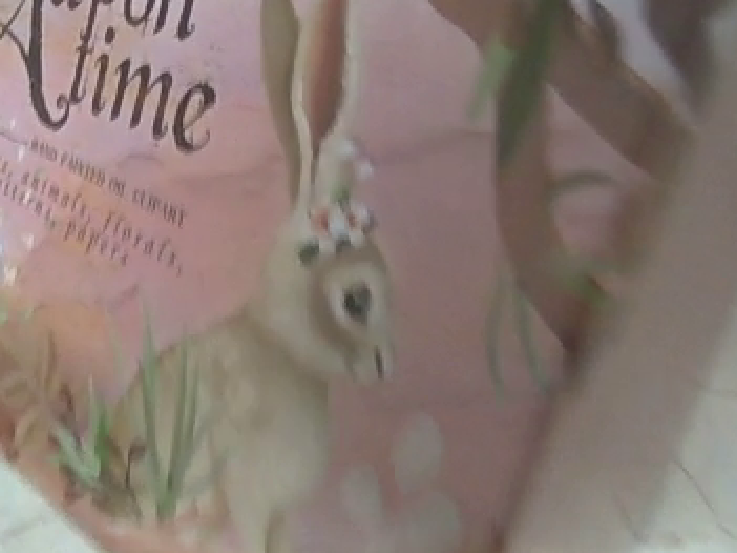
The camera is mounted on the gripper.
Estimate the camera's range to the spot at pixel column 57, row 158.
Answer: The distance between the lens and the spot at pixel column 57, row 158 is 14.4 centimeters.
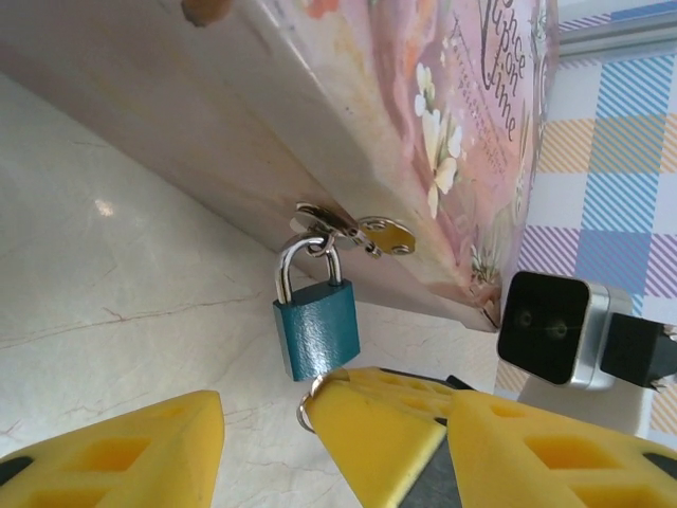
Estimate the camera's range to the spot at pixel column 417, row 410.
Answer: The distance between the lens and the spot at pixel column 417, row 410 is 13.0 centimeters.
